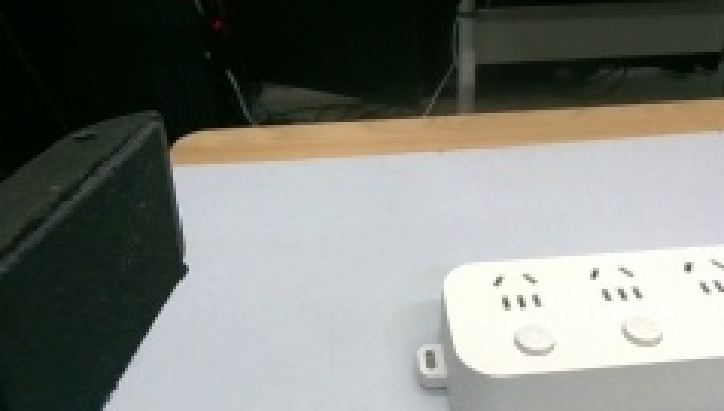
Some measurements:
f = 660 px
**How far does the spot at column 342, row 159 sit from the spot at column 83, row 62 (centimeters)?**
about 111.1 centimeters

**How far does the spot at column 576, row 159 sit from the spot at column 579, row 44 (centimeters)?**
about 155.1 centimeters

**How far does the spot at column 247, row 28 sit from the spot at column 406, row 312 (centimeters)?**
about 198.3 centimeters

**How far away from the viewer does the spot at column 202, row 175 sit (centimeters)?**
about 45.2 centimeters

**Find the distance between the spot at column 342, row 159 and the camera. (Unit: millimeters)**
about 458 millimeters

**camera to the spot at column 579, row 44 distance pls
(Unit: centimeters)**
about 184.1 centimeters

